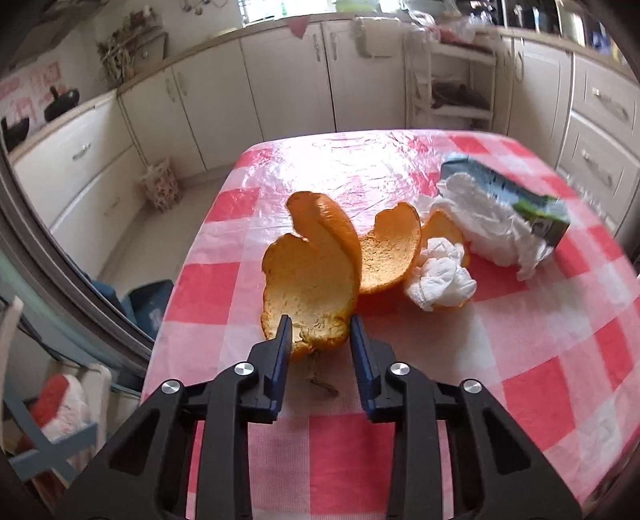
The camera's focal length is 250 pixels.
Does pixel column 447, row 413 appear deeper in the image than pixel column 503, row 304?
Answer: No
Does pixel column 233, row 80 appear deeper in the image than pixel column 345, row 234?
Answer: Yes
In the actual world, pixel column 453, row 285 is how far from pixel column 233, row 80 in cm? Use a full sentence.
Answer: The 3D distance between pixel column 453, row 285 and pixel column 233, row 80 comes to 125.1 centimeters.
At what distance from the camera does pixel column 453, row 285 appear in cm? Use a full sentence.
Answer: In camera coordinates, pixel column 453, row 285 has a depth of 10.7 centimeters.
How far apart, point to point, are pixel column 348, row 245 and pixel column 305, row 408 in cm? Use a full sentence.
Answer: From pixel column 348, row 245 to pixel column 305, row 408 it is 8.8 centimeters.
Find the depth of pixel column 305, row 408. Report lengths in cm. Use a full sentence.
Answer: The picture puts pixel column 305, row 408 at a depth of 11.0 centimeters.
